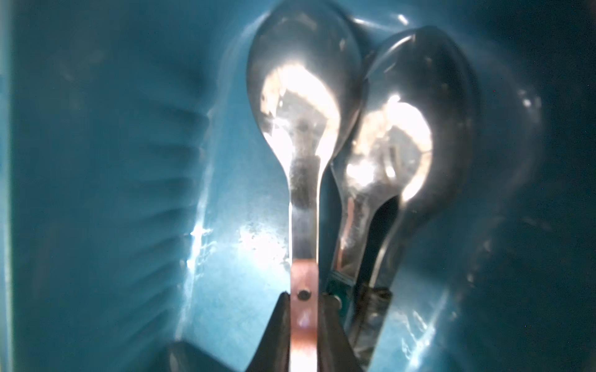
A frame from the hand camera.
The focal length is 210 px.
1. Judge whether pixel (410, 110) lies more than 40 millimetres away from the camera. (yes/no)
Yes
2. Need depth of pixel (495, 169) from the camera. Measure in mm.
82 millimetres
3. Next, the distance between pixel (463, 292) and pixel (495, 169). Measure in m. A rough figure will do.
0.05 metres
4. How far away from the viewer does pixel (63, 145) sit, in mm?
63 millimetres
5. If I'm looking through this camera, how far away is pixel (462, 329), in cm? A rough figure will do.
9 centimetres
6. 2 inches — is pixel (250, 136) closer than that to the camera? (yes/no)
No
